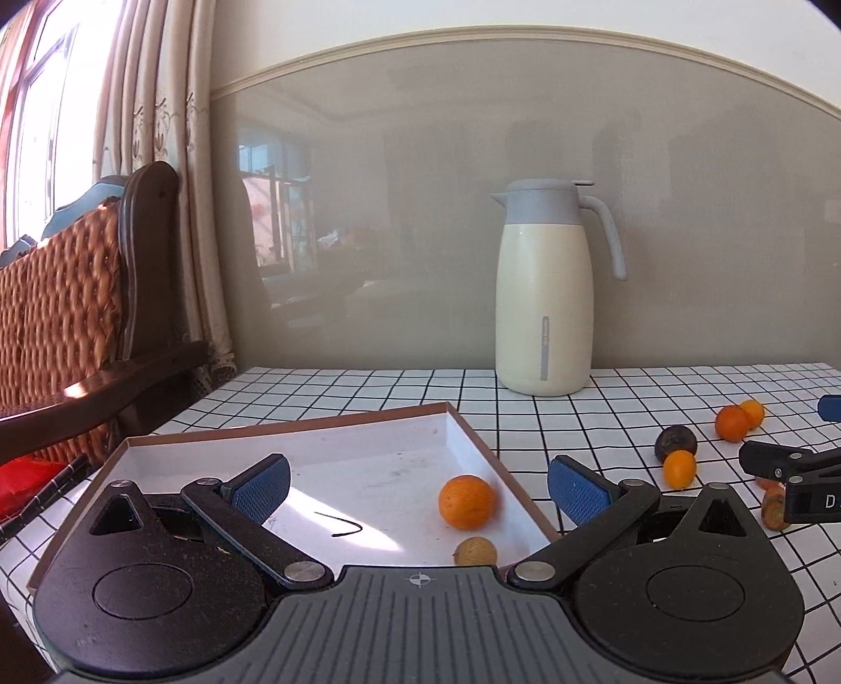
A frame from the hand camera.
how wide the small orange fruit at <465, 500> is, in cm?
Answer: 3.9
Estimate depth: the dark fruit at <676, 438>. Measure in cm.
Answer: 30.4
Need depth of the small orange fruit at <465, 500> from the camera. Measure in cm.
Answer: 25.5
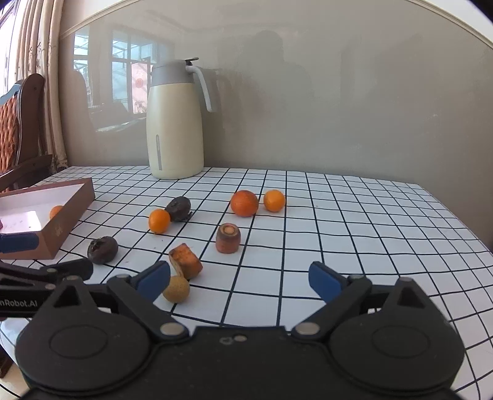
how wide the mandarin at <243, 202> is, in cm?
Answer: 4.1
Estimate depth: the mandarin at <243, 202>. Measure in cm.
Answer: 33.4
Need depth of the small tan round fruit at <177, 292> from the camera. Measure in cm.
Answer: 18.8
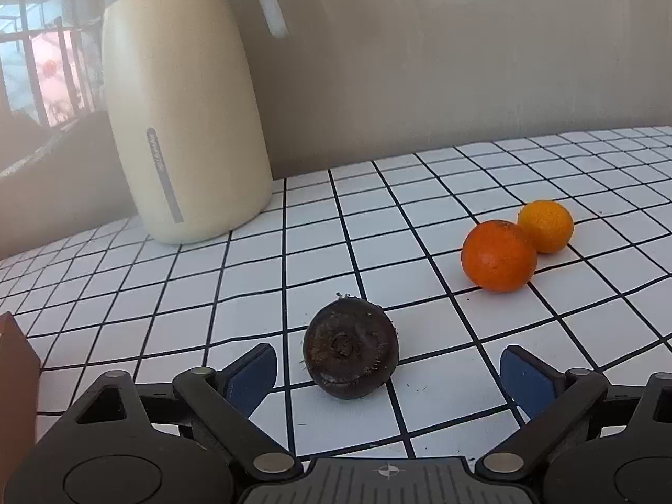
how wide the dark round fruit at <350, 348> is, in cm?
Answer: 4.2
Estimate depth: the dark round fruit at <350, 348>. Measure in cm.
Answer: 16.0
